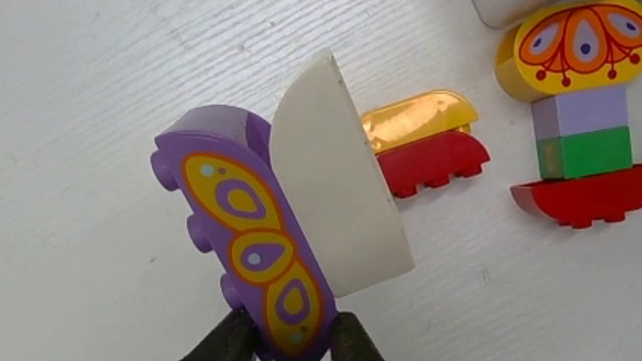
<question>Would turning the camera left swing it toward or away from the purple lego at pixel (577, 113)?
A: away from
B: toward</question>
<answer>A</answer>
<question>Is it true that the purple lego at pixel (577, 113) is anywhere but the left half of the image?
A: no
B: yes</question>
<answer>B</answer>
